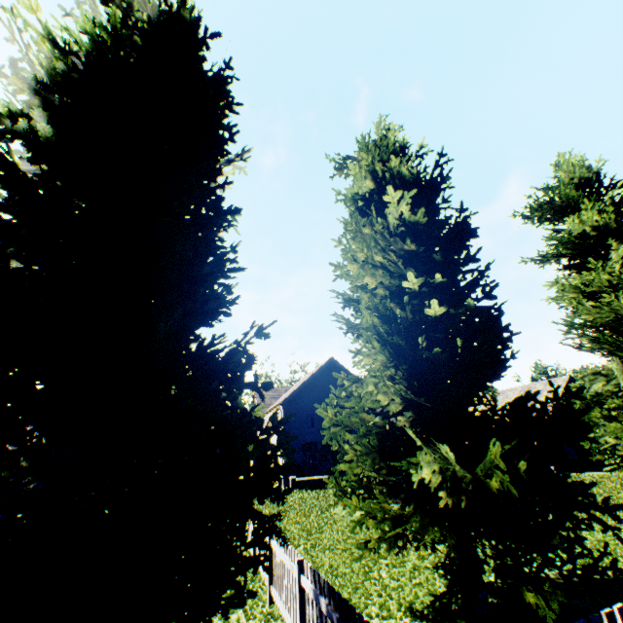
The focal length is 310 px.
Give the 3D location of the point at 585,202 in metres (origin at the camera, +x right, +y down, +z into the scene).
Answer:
(10.21, -4.05, 11.61)

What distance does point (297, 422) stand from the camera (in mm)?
28516

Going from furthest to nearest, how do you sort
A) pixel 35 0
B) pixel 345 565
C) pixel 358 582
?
pixel 345 565
pixel 358 582
pixel 35 0

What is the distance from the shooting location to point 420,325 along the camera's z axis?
704 cm

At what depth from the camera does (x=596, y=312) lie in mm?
10969

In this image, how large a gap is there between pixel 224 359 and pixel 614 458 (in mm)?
13856

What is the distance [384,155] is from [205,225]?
6.50 metres

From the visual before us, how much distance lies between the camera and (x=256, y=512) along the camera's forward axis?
288cm

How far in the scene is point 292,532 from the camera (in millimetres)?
11812

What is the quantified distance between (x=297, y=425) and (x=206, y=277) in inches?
1061

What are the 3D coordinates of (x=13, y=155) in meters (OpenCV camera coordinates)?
(-4.15, -2.17, 4.34)

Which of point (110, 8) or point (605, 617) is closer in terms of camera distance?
point (605, 617)

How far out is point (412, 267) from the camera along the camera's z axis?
776cm

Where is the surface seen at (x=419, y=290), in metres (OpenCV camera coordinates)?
(2.49, -0.48, 7.21)

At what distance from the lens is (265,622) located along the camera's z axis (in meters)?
5.84

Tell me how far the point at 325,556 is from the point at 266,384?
8.66 metres

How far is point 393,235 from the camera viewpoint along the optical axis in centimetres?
799

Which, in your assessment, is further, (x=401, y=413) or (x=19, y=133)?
(x=401, y=413)

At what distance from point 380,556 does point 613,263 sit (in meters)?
12.0

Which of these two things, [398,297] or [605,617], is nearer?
[605,617]

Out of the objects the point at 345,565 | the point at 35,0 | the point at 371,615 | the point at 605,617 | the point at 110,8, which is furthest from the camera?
the point at 345,565

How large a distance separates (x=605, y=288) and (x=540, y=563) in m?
10.1

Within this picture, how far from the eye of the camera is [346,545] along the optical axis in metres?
9.90
